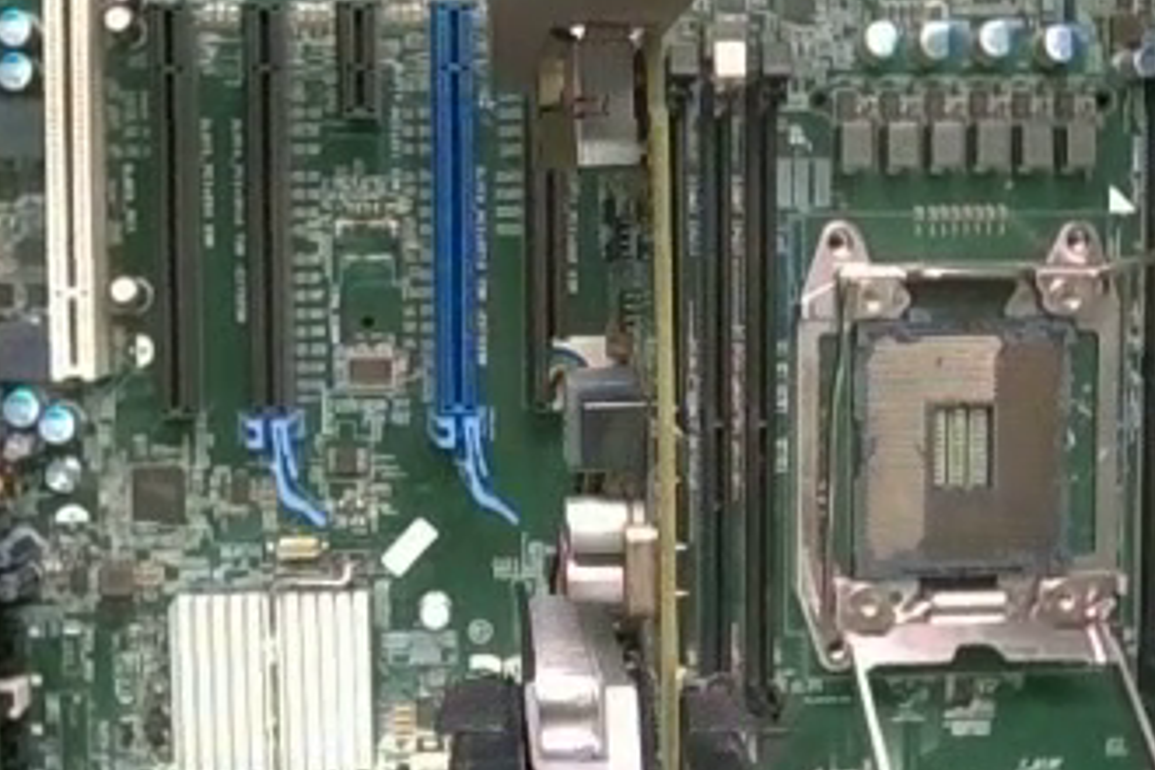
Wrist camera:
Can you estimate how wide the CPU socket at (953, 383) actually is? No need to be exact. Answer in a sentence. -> It measures about 8 cm.
